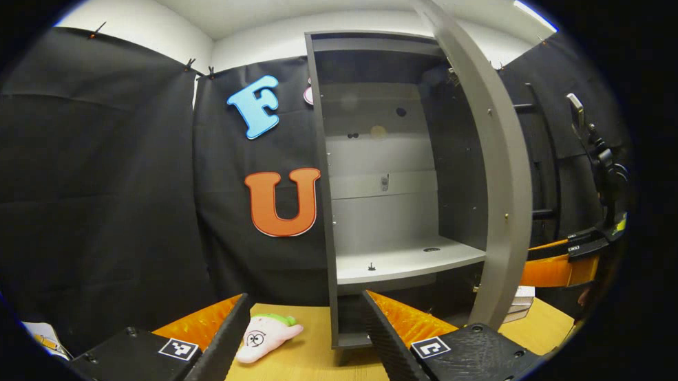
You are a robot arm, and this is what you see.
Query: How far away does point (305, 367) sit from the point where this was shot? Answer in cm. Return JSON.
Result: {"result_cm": 39.4}
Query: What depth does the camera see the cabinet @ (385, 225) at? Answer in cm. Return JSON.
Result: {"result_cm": 64.5}
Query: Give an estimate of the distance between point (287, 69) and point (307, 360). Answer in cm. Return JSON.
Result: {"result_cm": 128.3}
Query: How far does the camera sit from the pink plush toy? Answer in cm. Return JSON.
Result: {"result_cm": 44.9}
